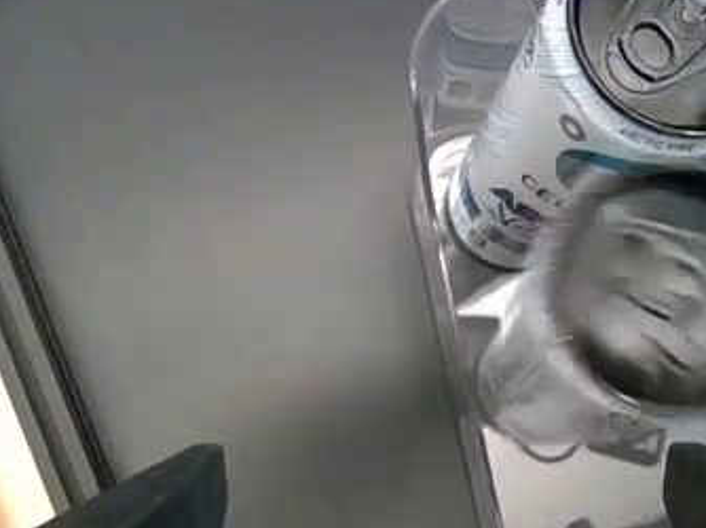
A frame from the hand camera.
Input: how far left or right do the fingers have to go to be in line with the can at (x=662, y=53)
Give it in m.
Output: 0.049 meters right
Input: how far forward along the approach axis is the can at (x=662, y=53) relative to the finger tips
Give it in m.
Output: 0.067 meters
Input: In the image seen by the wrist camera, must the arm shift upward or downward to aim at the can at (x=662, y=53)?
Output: up
